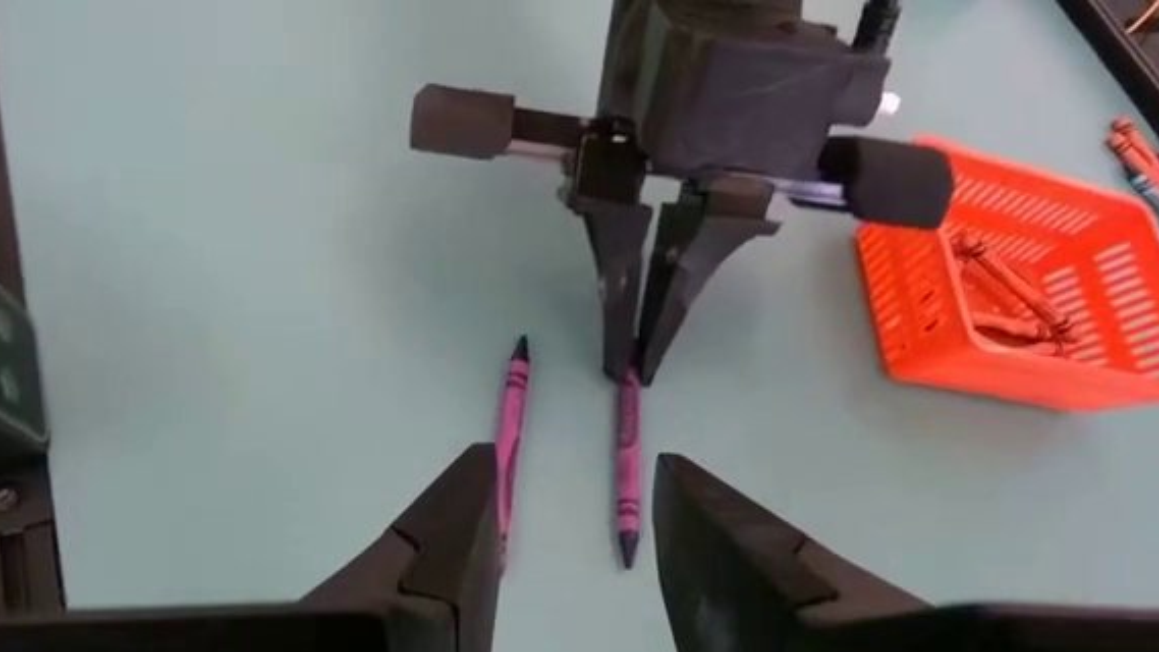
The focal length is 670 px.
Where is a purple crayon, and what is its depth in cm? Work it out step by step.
Position in the image: (626, 406)
Edge pixels: (628, 371), (628, 567)
Size in pixels = 567 - 371 = 196 px
True size ~ 7.6 cm
Depth = focal length * true size / size in pixels = 670 * 7.6 / 196 = 26.0 cm
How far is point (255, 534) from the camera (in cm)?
20.7
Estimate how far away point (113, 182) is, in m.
0.239
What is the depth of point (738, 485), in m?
0.267
